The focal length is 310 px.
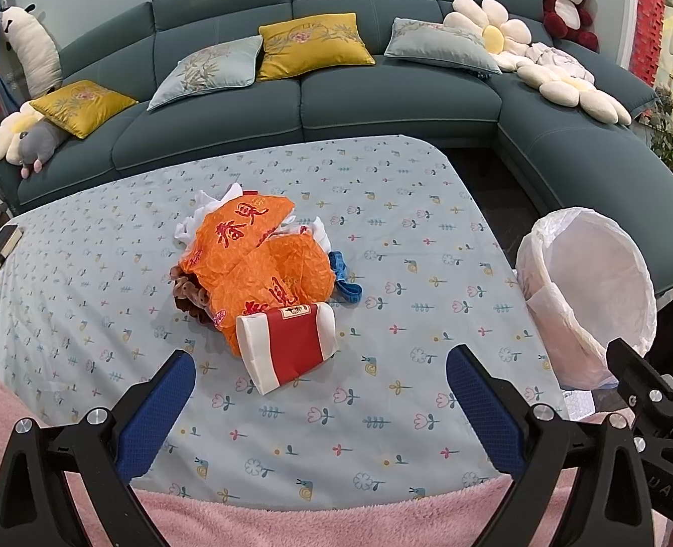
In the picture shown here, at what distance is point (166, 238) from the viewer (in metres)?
0.419

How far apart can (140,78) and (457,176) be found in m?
1.517

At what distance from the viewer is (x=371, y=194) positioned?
0.446 m

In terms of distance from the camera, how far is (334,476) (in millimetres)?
227

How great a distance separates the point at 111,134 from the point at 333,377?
1.218 meters

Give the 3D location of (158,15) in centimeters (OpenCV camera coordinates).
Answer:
(-85.5, -126.3, 92.4)

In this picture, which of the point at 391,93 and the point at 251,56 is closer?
the point at 391,93

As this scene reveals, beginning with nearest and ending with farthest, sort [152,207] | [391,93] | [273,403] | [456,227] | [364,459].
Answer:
[364,459]
[273,403]
[456,227]
[152,207]
[391,93]

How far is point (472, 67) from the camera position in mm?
850

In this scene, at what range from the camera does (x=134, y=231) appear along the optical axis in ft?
1.427

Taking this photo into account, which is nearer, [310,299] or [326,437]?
[326,437]

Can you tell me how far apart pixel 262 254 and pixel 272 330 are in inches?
3.15

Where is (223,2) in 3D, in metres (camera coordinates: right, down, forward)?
(-0.509, -1.263, 0.951)

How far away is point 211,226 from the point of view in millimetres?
301

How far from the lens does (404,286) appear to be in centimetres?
34.7

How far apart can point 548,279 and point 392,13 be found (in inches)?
54.67

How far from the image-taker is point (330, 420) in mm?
261

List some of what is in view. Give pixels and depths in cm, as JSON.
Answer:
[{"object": "small blue strip", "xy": [343, 286], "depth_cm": 34.1}, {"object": "soft carton", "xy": [290, 347], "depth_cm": 26.6}, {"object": "pale blue tablecloth", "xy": [267, 415], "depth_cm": 26.4}, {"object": "teal sectional", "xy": [317, 99], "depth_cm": 84.9}]
